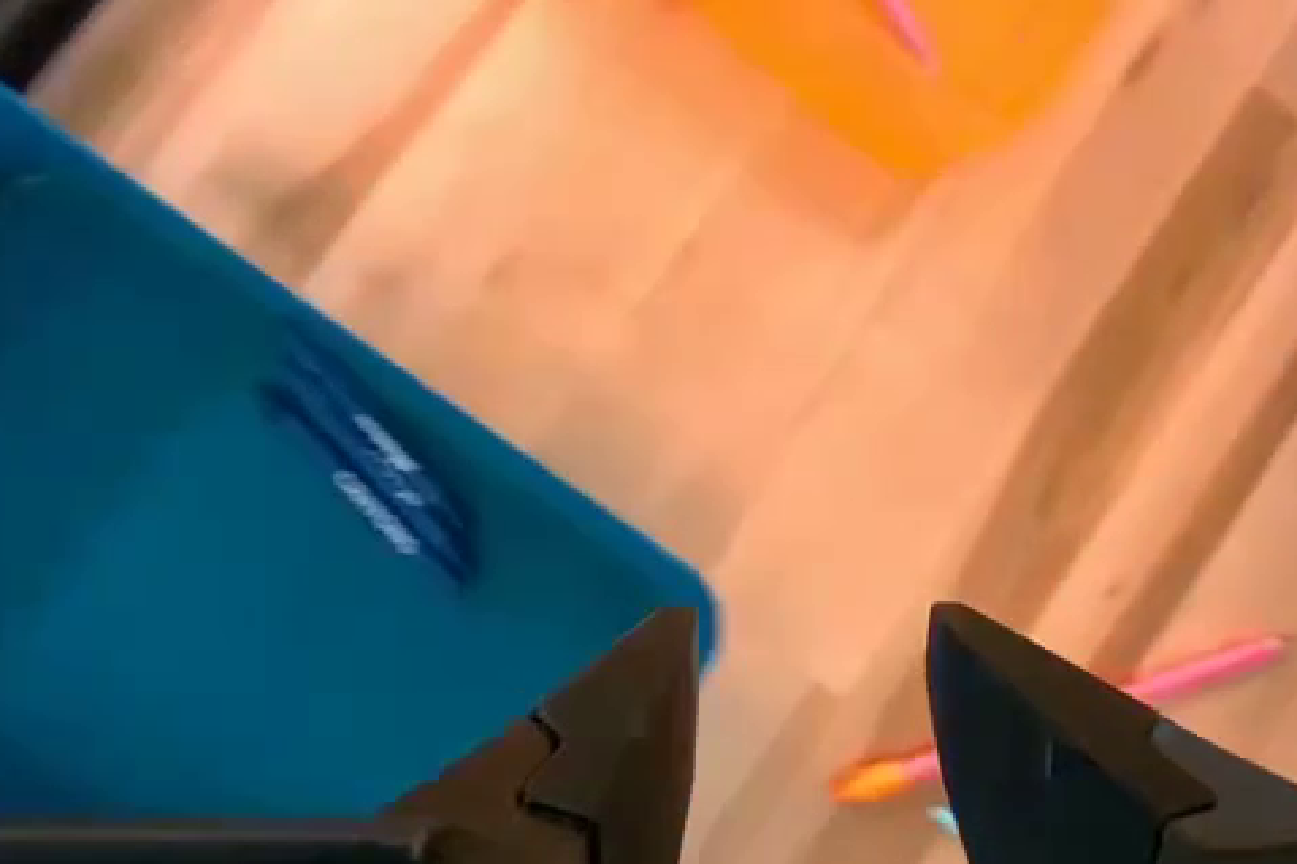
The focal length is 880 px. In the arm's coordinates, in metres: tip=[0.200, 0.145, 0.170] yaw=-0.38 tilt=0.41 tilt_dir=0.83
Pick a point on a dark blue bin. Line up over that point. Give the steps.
Dark blue bin: at (204, 543)
Going straight down, the gripper lands at: (698, 571)
Error right in the image: about -0.155 m
Error up in the image: about 0.011 m
Image right, in the arm's axes = (cos(yaw), sin(yaw)) = (cos(-0.38), sin(-0.38)) = (0.929, -0.371)
Image up, in the arm's axes = (-sin(yaw), cos(yaw)) = (0.371, 0.929)
Move = error right * image right + error up * image up = -0.155 * (0.929, -0.371) + 0.011 * (0.371, 0.929) = (-0.140, 0.068) m
New position = tip + move = (0.200, 0.145) + (-0.140, 0.068) = (0.060, 0.213) m
Length of the move = sqrt((-0.140)^2 + 0.068^2) = 0.156 m
Lined up before moving (within 0.02 m)? 0.156 >= 0.02, so no
